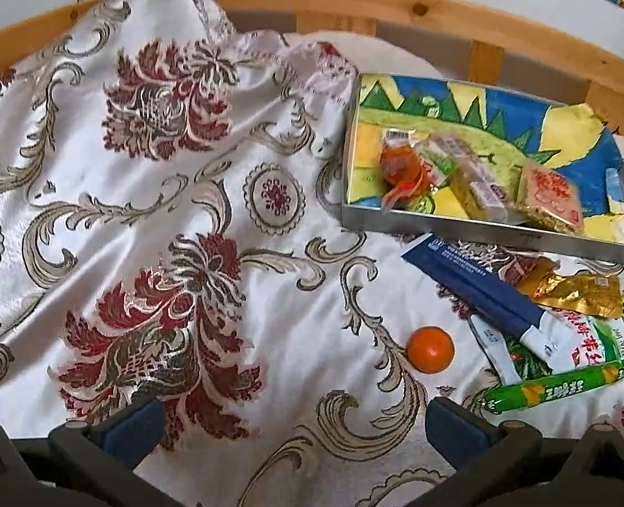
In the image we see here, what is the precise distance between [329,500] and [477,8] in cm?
59.2

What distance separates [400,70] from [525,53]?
0.189 m

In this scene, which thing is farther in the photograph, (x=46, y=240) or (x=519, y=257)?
(x=519, y=257)

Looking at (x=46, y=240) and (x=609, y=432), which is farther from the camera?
(x=46, y=240)

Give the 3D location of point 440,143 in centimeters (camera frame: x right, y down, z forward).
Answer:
(13.9, -12.1, 41.8)

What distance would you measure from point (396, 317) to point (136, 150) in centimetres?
29.4

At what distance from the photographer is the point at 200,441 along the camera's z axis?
204mm

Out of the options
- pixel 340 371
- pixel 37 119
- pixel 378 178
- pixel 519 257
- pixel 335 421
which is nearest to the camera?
pixel 335 421

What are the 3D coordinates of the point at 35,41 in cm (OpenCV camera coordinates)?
(-33.5, -27.8, 37.4)

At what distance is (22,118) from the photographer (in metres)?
0.290

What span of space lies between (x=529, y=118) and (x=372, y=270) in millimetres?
357

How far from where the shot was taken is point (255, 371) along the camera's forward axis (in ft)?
0.853

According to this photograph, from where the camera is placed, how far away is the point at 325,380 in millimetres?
255

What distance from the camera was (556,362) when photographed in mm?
259

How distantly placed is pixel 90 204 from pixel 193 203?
103mm

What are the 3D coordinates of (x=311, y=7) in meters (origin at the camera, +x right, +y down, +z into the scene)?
(0.003, -0.365, 0.527)

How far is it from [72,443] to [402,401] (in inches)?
8.35

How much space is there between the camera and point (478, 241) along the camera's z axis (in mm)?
376

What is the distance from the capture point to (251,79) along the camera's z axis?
433 mm

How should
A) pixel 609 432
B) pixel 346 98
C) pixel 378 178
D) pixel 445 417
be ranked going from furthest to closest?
pixel 346 98 > pixel 378 178 > pixel 445 417 > pixel 609 432

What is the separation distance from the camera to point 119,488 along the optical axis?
0.200 ft

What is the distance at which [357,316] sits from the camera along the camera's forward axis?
302 millimetres
